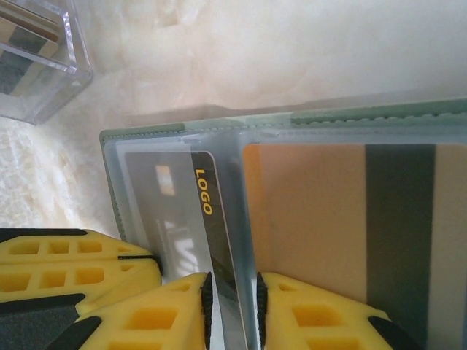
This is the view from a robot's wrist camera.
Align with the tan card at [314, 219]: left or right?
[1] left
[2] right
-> 2
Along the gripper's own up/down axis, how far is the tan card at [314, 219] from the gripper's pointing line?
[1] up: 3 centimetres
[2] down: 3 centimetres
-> 1
